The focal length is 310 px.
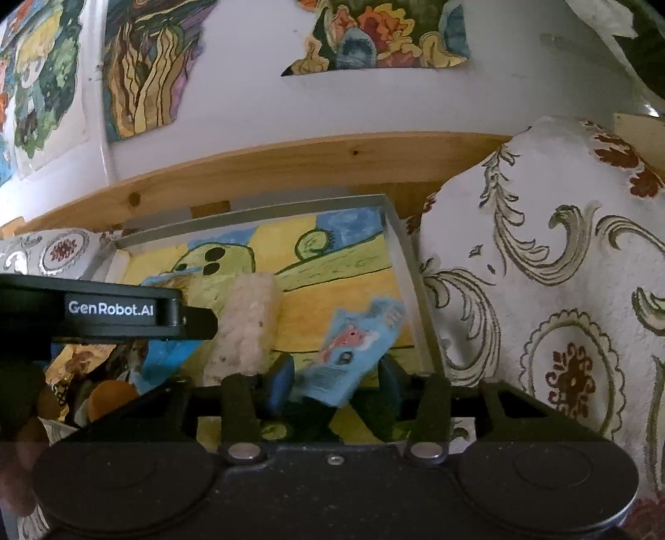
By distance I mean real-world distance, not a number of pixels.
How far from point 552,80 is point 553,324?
0.39 metres

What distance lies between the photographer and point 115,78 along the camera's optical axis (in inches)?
11.71

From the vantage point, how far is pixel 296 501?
0.04 meters

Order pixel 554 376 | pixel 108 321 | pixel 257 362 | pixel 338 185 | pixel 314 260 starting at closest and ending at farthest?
pixel 108 321 → pixel 554 376 → pixel 257 362 → pixel 314 260 → pixel 338 185

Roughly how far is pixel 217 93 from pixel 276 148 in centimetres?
14.1

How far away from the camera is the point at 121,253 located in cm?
33.2

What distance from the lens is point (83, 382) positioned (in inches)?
6.85

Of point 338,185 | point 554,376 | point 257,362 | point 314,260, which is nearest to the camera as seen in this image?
point 554,376

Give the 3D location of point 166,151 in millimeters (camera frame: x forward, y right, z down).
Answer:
(365, -241, -192)

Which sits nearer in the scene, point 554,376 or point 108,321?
point 108,321

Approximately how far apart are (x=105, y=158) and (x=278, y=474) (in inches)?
20.80

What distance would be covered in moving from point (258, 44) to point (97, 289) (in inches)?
14.91

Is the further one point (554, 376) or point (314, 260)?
point (314, 260)

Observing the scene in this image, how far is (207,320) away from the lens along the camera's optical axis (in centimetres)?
14.8

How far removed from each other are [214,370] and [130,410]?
111 millimetres

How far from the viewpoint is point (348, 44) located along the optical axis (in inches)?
11.68

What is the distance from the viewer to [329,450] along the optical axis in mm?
57

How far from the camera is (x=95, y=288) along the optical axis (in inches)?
3.04

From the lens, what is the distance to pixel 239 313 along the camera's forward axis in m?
0.20

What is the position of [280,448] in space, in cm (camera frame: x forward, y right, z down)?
(5.7, -1.1, 3.3)

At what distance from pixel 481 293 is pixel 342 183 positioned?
7.72 inches

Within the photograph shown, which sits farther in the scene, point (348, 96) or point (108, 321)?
point (348, 96)

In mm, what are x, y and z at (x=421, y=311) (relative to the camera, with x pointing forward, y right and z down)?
(194, 54, 16)
